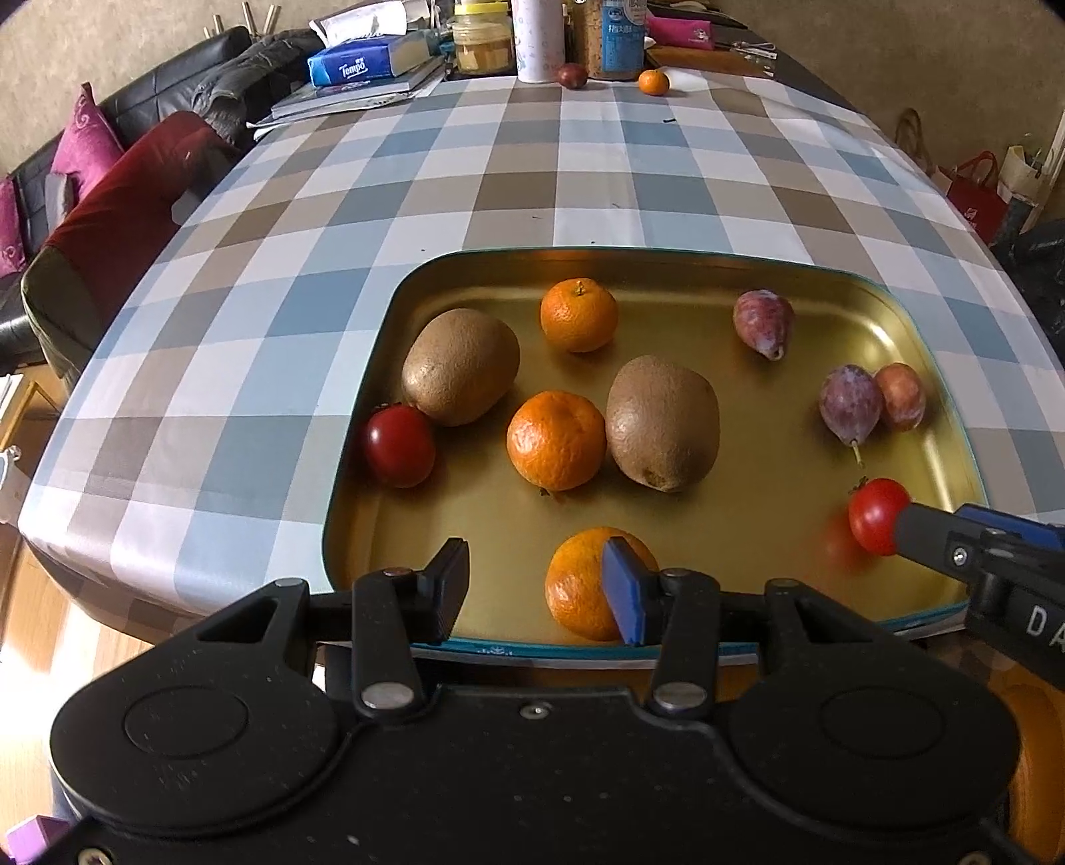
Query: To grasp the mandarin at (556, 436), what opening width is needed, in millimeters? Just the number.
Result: 41
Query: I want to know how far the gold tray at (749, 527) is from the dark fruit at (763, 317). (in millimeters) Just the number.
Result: 111
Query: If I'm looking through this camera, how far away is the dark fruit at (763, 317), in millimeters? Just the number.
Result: 239
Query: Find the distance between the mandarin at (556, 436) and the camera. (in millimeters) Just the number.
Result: 201
